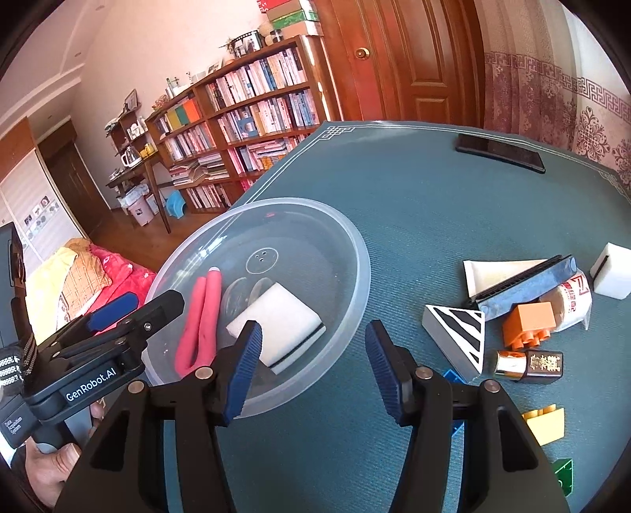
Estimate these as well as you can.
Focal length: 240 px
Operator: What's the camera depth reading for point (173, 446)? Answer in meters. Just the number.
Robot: 0.130
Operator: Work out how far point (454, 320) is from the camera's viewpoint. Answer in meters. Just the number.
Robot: 0.126
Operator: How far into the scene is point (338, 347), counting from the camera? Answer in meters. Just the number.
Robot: 0.135
